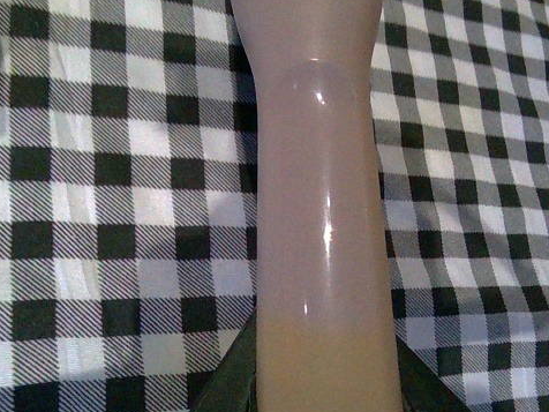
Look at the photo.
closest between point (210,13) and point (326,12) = point (326,12)
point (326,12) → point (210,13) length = 7 cm
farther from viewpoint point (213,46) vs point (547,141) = point (547,141)
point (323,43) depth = 9 cm
